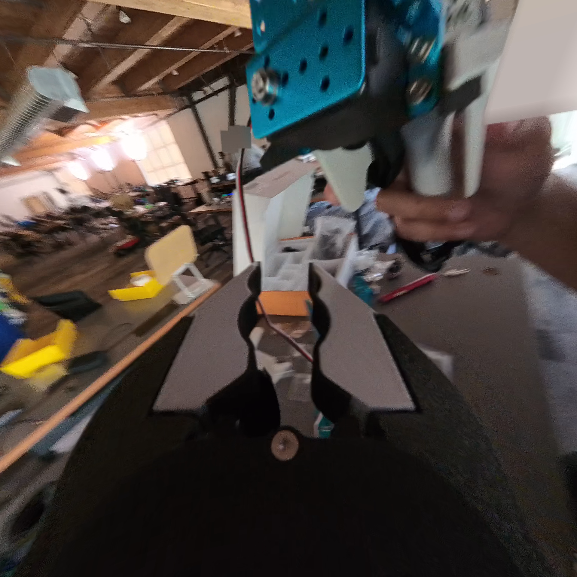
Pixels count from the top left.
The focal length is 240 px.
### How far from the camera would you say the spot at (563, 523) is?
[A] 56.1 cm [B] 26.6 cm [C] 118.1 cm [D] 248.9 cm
[B] 26.6 cm

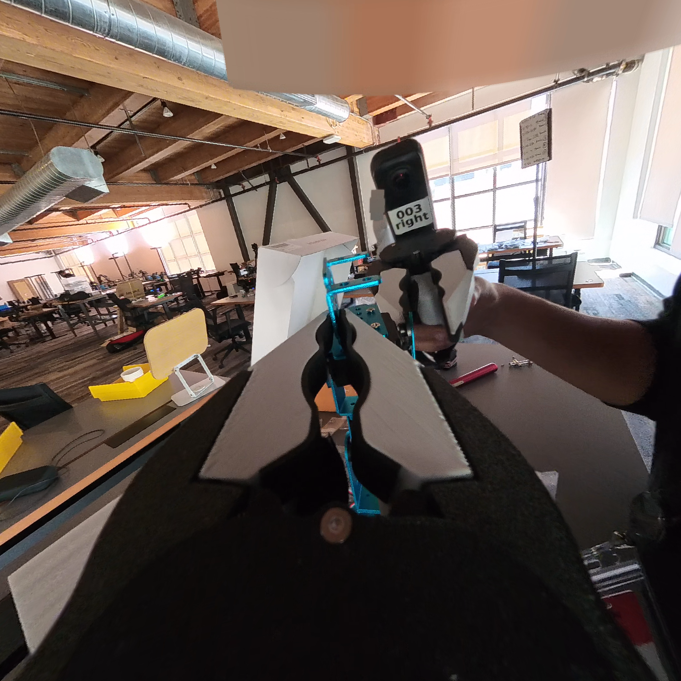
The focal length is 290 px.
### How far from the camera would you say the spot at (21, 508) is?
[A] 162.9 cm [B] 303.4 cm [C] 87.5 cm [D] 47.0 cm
[C] 87.5 cm

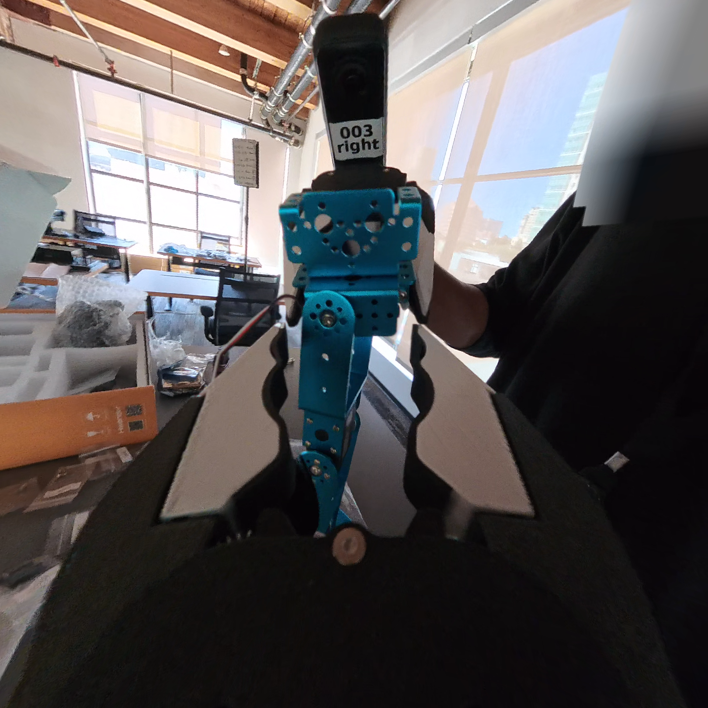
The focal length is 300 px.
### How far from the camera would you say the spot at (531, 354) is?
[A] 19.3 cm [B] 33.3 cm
[B] 33.3 cm

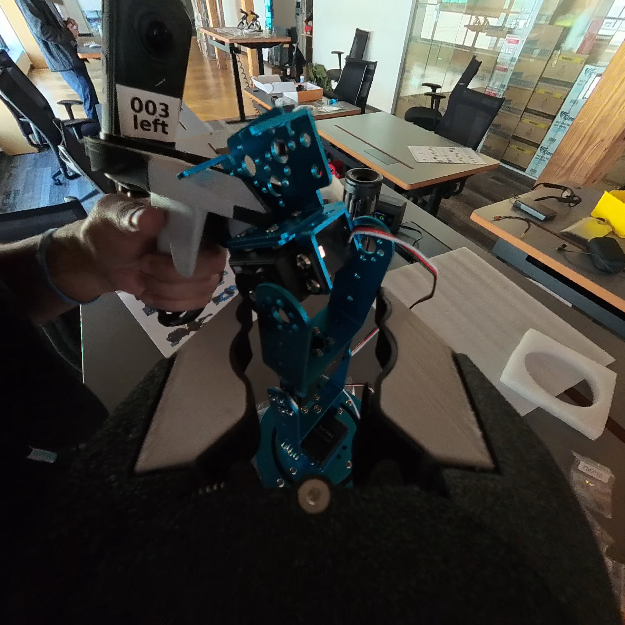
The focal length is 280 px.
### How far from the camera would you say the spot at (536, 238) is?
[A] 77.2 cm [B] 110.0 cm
[B] 110.0 cm

